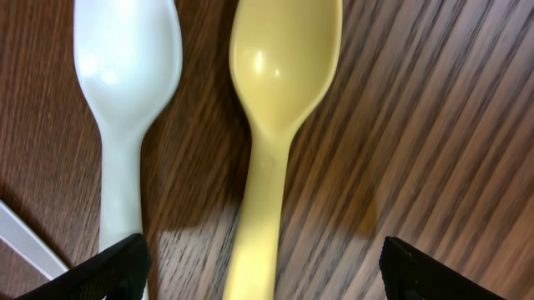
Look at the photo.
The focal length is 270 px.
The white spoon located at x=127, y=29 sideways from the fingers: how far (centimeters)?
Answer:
4.1 centimeters to the left
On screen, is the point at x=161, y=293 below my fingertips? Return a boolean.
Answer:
true
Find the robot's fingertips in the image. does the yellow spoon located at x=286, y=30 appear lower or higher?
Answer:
higher
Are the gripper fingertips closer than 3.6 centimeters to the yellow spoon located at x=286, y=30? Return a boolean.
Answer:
false
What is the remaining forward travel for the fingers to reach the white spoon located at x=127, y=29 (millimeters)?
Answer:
about 15 millimeters
